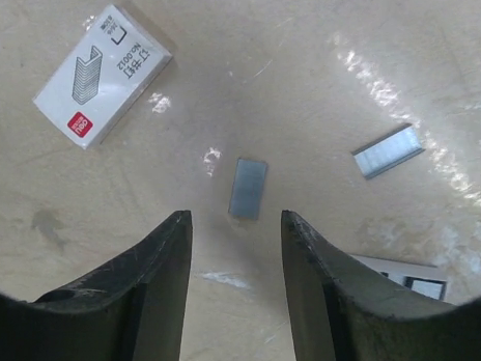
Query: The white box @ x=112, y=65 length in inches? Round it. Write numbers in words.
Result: two inches
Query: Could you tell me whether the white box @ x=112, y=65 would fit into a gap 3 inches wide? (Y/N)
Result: Y
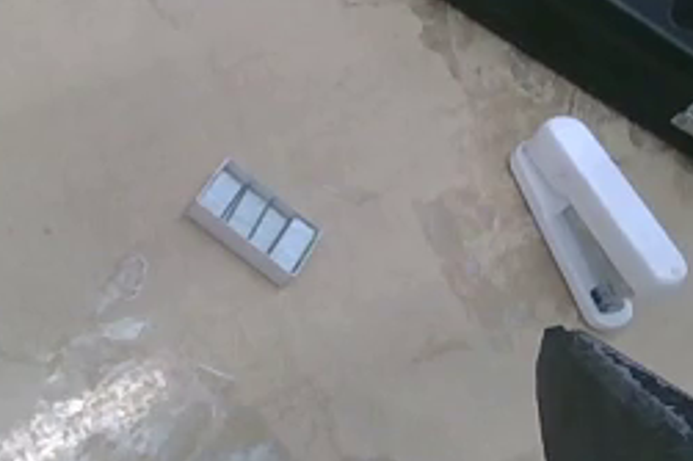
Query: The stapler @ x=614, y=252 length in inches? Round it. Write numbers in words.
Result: four inches
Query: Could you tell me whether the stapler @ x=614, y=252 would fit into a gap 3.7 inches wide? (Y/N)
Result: Y
